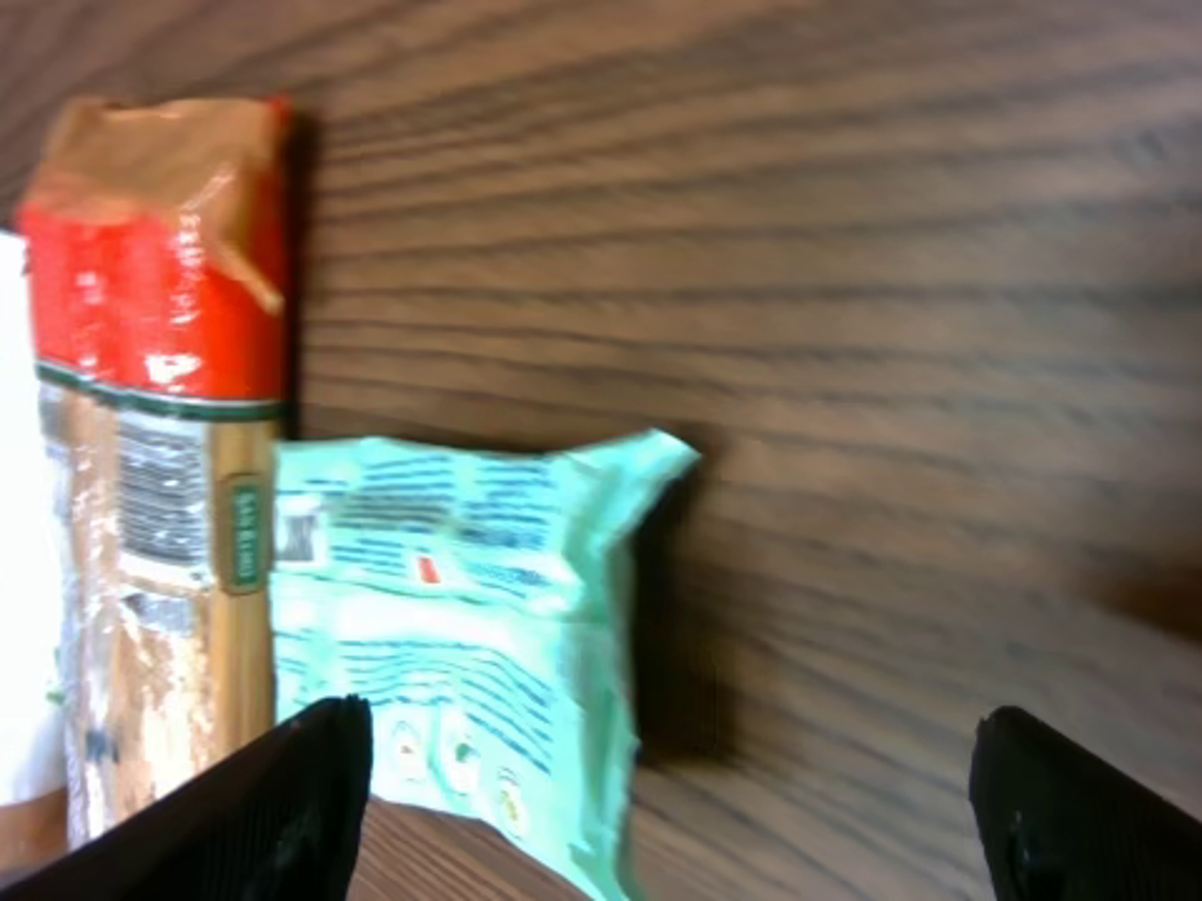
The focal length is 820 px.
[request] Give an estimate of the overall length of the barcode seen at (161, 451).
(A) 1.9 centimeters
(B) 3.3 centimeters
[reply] (B) 3.3 centimeters
